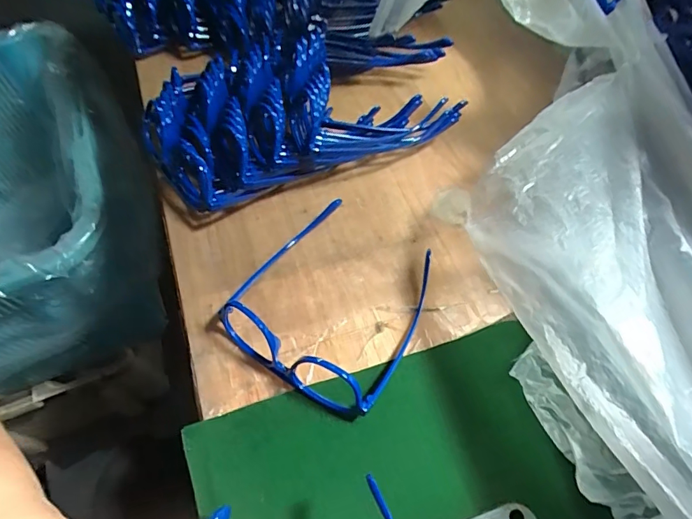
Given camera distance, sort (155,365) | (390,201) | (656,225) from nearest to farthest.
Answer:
(656,225) < (390,201) < (155,365)

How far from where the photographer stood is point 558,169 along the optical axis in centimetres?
28.8

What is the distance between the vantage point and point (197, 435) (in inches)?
11.41

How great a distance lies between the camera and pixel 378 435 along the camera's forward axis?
0.973 ft

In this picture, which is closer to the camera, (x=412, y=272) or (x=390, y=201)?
(x=412, y=272)

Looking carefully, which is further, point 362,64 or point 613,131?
point 362,64

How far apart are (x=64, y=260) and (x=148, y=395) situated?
53.8cm

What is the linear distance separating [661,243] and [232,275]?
11.29 inches

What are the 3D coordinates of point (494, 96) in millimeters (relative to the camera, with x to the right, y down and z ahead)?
(151, -165, 465)

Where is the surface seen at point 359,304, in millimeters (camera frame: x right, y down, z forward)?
(10, 34, 346)

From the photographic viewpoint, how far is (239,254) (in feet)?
1.204

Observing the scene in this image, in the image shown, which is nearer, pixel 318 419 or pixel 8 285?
pixel 318 419

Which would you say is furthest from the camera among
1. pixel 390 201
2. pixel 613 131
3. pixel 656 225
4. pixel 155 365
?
pixel 155 365

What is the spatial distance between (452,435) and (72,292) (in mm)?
457

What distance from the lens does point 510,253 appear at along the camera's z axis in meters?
0.272

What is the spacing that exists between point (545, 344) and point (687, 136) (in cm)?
15.4

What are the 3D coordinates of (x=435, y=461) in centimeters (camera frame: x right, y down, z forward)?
(5.6, 12.7, 28.7)

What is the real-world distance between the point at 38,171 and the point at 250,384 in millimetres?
691

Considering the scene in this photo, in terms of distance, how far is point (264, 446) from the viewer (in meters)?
0.296

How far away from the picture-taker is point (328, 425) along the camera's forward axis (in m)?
0.300

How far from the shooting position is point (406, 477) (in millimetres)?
283

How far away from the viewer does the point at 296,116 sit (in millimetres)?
383

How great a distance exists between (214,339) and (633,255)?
0.272 meters
